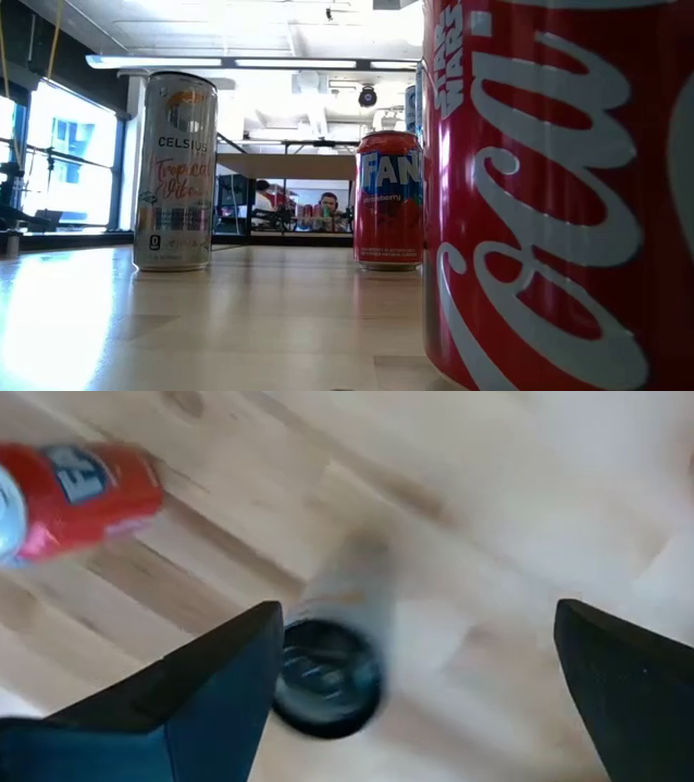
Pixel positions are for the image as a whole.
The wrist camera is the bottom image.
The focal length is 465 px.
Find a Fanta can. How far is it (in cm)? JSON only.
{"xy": [41, 502], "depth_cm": 22.6}
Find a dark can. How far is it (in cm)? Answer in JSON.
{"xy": [335, 661], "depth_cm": 20.0}
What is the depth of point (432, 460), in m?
0.322
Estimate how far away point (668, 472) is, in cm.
31.2
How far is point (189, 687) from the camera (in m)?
0.065
